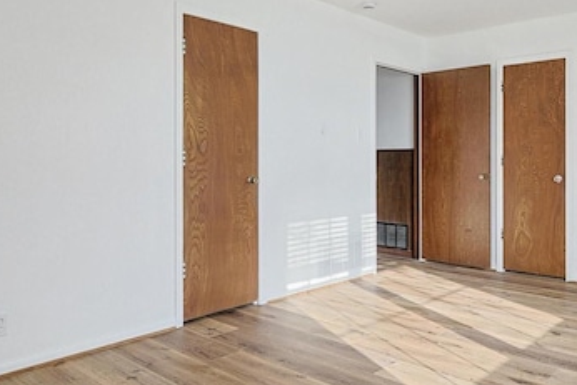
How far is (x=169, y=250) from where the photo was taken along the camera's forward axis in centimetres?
363

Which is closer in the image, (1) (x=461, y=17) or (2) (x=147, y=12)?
(2) (x=147, y=12)

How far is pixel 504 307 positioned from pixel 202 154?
252 cm

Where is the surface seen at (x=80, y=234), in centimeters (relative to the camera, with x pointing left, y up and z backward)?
(117, -23, -323)

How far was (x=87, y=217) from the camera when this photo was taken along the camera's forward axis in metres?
3.24

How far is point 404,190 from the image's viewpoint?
5900 mm

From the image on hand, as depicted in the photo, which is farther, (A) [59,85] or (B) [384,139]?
(B) [384,139]

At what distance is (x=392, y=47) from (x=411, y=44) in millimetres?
359

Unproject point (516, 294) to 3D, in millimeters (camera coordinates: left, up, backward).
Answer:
(-1916, -860, -4090)

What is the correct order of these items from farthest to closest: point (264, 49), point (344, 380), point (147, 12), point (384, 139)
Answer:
1. point (384, 139)
2. point (264, 49)
3. point (147, 12)
4. point (344, 380)

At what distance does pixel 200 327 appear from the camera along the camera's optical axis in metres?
3.67

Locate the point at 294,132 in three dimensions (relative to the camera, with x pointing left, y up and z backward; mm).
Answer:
(-65, 512, -4303)

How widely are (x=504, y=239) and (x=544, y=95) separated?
1497 millimetres

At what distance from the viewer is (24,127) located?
9.79ft

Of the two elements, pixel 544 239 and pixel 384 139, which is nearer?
pixel 544 239

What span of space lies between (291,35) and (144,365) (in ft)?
8.71

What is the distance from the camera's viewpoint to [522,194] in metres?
4.75

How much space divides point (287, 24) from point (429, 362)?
2.83 m

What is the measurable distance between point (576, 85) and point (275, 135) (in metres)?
2.82

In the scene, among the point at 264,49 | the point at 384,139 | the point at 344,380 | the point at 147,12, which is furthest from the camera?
the point at 384,139

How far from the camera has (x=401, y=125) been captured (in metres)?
5.89

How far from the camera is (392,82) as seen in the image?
5932 mm

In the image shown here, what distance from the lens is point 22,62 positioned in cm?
296
